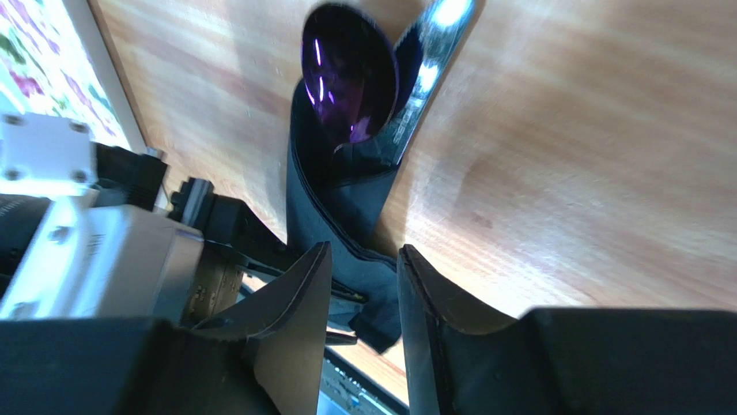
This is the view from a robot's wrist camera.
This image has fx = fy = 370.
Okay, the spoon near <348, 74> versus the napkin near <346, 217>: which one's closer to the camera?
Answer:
The spoon
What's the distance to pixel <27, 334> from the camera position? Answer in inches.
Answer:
1.3 inches
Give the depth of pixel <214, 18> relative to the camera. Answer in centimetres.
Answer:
16.8 centimetres
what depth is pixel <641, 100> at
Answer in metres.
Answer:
0.093 metres
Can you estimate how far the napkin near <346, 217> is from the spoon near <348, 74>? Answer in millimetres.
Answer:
85 millimetres
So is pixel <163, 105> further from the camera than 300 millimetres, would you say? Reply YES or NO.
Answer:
NO
